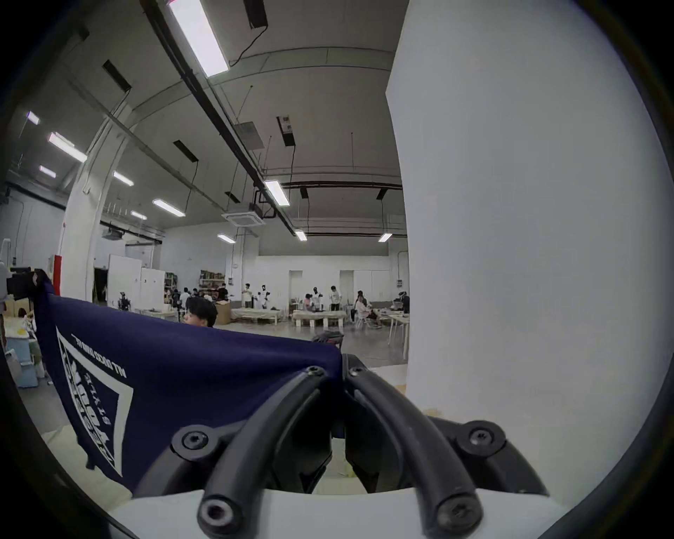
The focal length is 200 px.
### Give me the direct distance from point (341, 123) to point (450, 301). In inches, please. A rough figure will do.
approximately 200 inches

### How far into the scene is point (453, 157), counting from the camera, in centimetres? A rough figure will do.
approximately 60 centimetres

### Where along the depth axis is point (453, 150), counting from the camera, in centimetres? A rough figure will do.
approximately 59 centimetres

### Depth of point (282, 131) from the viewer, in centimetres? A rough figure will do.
approximately 423 centimetres

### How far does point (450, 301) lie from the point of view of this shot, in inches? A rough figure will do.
approximately 27 inches

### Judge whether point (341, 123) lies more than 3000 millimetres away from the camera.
yes

